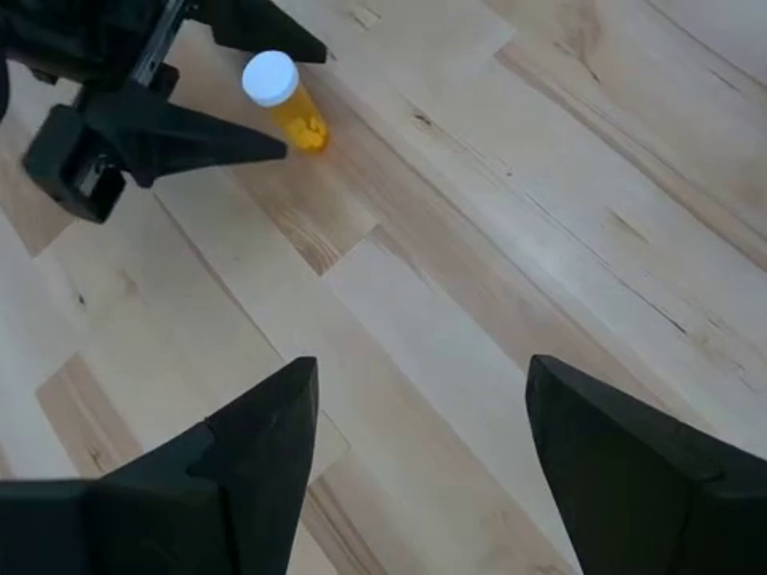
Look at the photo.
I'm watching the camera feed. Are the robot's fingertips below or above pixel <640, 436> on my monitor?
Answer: Above.
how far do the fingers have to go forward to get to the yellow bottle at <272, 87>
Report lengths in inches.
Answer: Around 7.1 inches.
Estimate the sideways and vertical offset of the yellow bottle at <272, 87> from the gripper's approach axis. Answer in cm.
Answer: Left 6.2 centimetres / up 5.8 centimetres.
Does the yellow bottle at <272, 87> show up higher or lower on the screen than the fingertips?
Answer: Higher.
